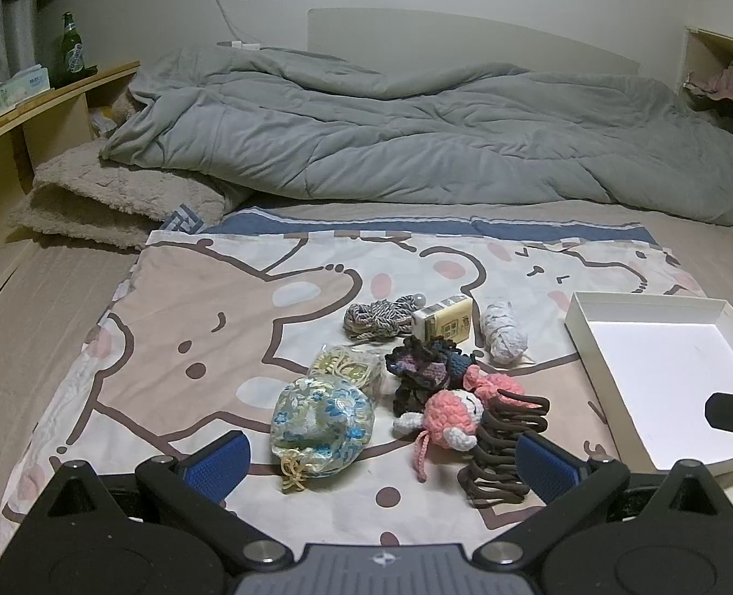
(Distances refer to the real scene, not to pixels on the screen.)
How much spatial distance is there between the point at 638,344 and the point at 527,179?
1.527 feet

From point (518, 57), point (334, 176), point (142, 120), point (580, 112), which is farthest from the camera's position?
point (518, 57)

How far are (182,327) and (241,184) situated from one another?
0.361 m

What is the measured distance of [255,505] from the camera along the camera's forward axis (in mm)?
303

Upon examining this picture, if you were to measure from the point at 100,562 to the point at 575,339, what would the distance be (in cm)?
51.2

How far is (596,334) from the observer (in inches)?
18.48

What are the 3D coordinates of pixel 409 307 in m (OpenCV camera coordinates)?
(0.050, 0.011, 0.469)

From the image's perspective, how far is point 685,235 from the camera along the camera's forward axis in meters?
0.739

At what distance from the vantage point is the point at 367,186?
2.501ft

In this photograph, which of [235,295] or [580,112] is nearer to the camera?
[235,295]

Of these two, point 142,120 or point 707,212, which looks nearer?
point 142,120

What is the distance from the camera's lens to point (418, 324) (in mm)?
423

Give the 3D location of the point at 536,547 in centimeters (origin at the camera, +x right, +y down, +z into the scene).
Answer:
(3.0, 4.3, 5.6)

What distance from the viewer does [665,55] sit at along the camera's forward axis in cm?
100.5

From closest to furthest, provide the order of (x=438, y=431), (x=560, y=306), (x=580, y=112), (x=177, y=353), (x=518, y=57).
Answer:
(x=438, y=431) < (x=177, y=353) < (x=560, y=306) < (x=580, y=112) < (x=518, y=57)

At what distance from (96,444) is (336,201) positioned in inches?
24.12

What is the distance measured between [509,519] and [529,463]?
226 mm

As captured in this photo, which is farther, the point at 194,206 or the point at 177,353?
the point at 194,206

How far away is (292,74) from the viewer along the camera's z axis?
878 millimetres

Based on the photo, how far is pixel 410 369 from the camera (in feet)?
1.210

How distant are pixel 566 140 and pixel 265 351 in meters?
0.803

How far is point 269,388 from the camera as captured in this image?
16.08 inches

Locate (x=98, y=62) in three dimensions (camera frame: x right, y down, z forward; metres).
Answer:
(-0.906, -0.827, 0.963)
